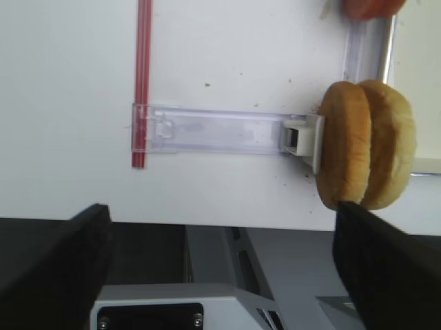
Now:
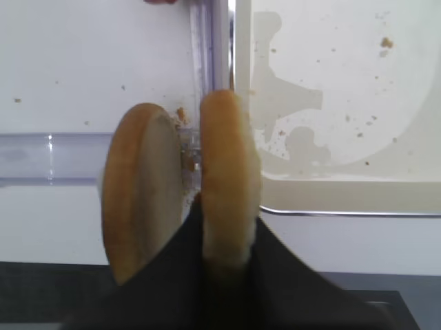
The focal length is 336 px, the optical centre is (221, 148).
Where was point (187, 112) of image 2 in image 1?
hidden
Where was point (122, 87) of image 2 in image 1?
[289, 81]
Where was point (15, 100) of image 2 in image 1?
[206, 84]
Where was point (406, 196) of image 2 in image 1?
out of view
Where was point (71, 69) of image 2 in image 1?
[255, 65]
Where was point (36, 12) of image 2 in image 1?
[241, 22]
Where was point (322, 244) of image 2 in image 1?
[413, 212]
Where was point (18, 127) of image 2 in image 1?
[202, 105]
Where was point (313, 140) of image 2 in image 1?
[416, 128]
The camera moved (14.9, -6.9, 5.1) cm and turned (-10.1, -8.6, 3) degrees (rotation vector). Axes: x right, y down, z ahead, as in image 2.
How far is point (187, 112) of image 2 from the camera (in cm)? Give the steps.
In image 1: hidden, so can't triangulate
Depth ~ 20.2 cm
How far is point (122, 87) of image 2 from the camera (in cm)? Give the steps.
In image 1: (289, 81)
Lens distortion: small
Corrected for the turn = (289, 81) rotated by (10.1, 8.6, -3) degrees = (343, 7)
Shift in x = 343 - 122 = 221 px
Pixels from centre = 343 - 221 = 122 px
Depth = (focal length * move right - pixels from centre * move ahead) / shift = (336 * 14.9 - 122 * 5.1) / 221 = (5006.4 - 622.2) / 221 = 4384.2 / 221 = 19.8 cm
